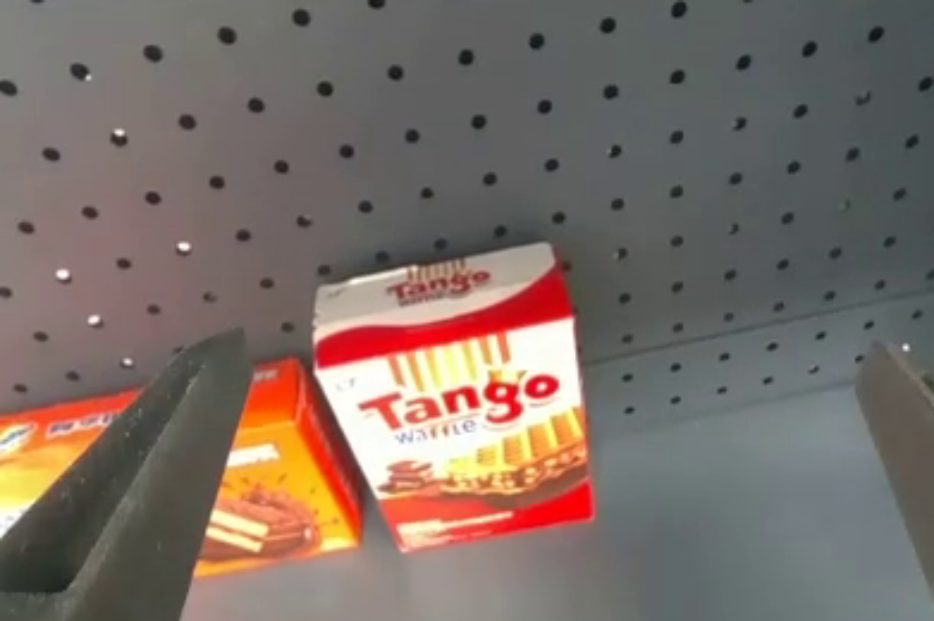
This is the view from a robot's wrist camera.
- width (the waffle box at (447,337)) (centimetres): 9.6
